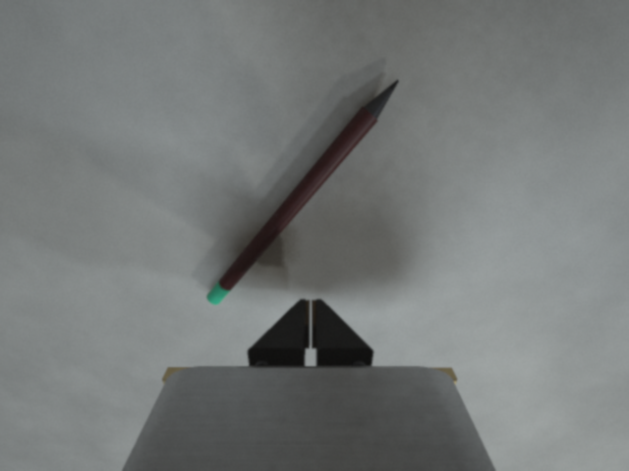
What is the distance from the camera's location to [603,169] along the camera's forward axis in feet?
0.439

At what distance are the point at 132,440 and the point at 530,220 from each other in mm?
333

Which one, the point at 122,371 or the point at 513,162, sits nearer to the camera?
the point at 513,162

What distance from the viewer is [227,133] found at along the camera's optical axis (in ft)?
0.430

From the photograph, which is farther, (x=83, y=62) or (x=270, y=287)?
(x=270, y=287)

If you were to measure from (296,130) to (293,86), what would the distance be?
17 mm

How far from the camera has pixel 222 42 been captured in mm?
115

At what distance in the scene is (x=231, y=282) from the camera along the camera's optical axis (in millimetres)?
158

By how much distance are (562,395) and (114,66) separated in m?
0.325

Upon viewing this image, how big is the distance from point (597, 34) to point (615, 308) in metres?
0.148

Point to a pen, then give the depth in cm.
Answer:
(303, 192), 13.3 cm

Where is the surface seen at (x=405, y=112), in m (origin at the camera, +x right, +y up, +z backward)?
(0.038, 0.052, -0.125)

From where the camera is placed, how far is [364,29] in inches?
4.41

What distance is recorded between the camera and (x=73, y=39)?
0.380 feet

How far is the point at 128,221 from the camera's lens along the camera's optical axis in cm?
15.3

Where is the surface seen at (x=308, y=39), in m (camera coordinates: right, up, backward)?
(-0.002, 0.076, -0.114)

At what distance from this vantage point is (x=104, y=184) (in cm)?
14.4

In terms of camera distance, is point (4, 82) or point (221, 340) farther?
point (221, 340)
